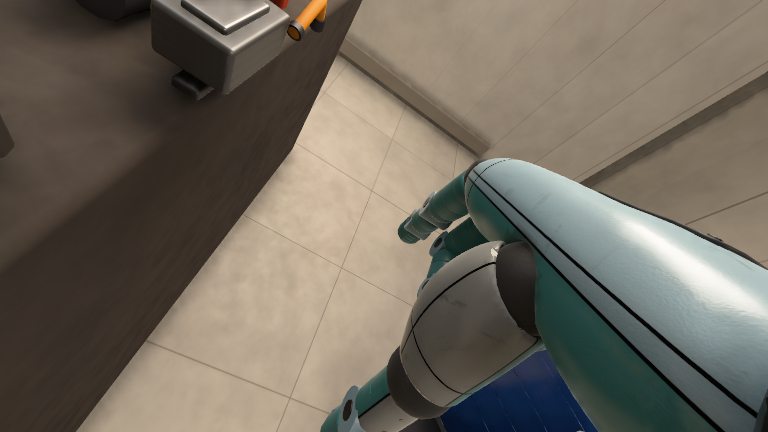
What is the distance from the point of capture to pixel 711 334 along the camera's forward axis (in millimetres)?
47

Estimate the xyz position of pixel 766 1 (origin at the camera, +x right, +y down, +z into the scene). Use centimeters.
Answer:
(165.7, -92.9, 133.1)

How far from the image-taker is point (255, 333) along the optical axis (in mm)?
907

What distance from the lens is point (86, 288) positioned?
12.89 inches

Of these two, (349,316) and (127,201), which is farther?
(349,316)

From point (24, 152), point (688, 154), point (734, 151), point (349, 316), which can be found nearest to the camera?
point (24, 152)

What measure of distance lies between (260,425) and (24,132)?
32.89 inches

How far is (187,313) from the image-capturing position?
844mm

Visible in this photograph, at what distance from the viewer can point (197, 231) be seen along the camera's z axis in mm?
623

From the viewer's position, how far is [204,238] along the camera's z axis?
719 mm

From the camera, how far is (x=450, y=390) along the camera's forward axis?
95mm

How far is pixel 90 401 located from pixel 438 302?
2.795ft

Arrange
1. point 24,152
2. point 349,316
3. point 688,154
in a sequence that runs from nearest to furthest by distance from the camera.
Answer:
point 24,152
point 349,316
point 688,154

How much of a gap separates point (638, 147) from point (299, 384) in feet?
7.446

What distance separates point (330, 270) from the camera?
3.739 feet

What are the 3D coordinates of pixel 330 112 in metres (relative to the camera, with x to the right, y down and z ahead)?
(-0.279, -0.539, 1.600)

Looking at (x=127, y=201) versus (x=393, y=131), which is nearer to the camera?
(x=127, y=201)

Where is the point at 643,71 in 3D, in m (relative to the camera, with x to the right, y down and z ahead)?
(1.364, -0.759, 1.614)

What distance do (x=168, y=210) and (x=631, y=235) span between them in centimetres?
49.2

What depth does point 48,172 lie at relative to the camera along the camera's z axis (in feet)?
0.777

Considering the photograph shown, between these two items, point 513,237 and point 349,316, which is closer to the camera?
point 513,237

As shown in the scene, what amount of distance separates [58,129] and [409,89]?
187.5 centimetres

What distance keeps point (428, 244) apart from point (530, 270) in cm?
142.4
